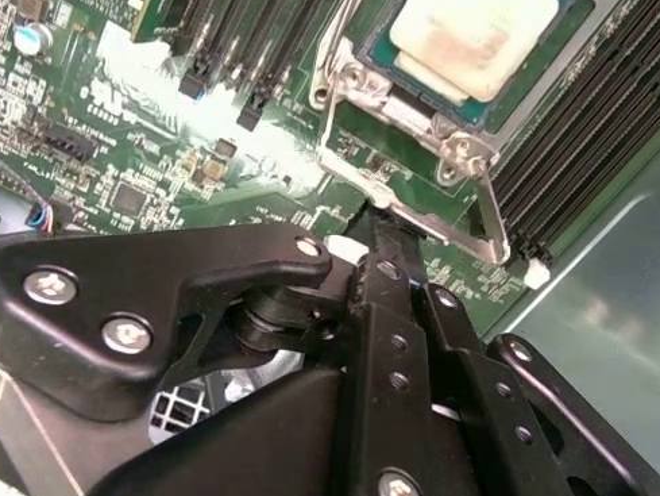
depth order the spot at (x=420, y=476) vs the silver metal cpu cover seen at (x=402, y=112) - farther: silver metal cpu cover seen at (x=402, y=112)
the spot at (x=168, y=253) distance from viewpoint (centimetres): 9.0
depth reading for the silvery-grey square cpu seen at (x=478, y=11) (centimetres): 16.8
